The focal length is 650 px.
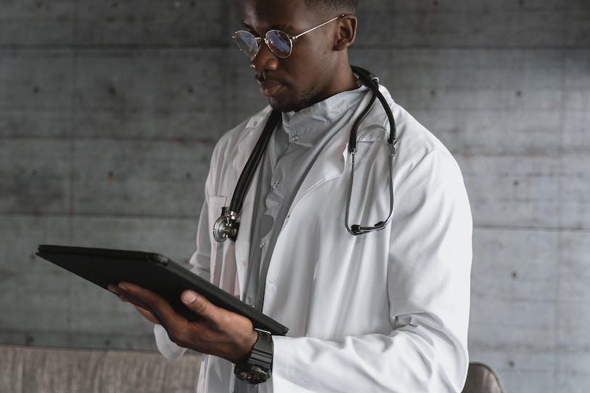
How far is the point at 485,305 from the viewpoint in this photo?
3.14 m

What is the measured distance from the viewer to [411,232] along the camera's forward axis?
1.18m

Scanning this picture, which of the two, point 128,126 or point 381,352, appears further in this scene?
point 128,126

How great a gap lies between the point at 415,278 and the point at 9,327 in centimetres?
290

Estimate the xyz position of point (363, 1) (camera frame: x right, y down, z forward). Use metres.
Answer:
(0.34, -0.96, 3.19)

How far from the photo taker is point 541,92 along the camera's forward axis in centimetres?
309

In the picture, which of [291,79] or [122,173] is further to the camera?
[122,173]

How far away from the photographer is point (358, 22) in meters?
3.17

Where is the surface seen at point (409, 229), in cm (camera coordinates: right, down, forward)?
(21, 6, 118)

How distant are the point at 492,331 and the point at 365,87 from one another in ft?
6.75

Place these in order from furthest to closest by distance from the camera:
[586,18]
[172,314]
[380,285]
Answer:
[586,18] > [380,285] > [172,314]

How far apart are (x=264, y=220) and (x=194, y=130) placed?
6.52ft

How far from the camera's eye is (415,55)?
3154 mm

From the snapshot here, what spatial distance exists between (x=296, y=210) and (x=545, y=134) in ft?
7.16

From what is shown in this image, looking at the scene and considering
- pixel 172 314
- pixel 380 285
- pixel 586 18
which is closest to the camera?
pixel 172 314

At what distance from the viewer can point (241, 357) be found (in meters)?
1.09

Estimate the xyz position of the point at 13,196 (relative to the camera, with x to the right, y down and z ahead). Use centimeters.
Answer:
(-149, 0, 341)

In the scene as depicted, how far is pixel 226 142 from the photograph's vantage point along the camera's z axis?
1625 millimetres

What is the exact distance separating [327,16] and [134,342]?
2407 mm

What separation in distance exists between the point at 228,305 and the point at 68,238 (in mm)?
2581

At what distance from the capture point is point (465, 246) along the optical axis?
121 cm

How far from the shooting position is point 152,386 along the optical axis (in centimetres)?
240

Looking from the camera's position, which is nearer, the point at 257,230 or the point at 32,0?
the point at 257,230
